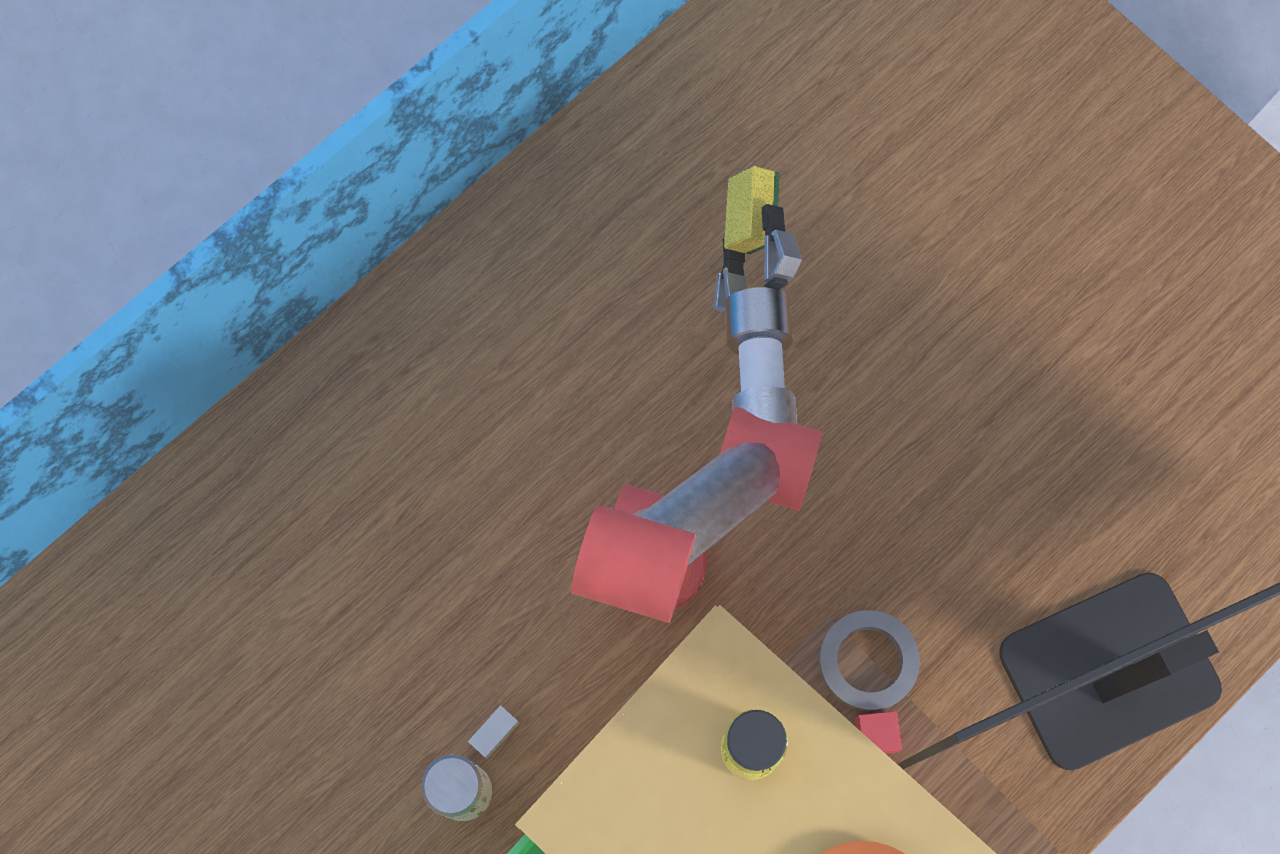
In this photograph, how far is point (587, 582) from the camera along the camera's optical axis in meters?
1.60

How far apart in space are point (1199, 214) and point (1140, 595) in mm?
497

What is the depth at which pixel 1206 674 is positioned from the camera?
77.24 inches

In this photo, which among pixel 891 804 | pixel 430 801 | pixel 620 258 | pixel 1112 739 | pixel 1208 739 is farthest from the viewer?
pixel 1208 739

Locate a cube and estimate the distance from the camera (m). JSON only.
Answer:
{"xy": [881, 730], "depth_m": 1.913}

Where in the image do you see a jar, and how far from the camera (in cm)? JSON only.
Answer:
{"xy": [754, 744], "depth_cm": 160.3}

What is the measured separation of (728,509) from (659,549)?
0.448ft

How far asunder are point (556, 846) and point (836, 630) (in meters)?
0.45

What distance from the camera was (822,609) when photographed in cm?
199.6

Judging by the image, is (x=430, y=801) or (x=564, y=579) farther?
(x=564, y=579)

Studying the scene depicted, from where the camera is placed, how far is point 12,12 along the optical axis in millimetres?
2980

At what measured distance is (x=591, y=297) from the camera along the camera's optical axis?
2102 mm

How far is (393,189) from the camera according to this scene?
6.507 feet

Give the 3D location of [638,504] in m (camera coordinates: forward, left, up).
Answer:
(1.819, 0.002, -0.083)

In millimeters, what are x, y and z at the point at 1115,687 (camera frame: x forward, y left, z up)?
(1883, -529, -290)

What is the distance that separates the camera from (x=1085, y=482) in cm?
203.4

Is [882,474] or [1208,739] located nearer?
[882,474]

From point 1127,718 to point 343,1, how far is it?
6.055 feet

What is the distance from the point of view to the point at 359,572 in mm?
2013
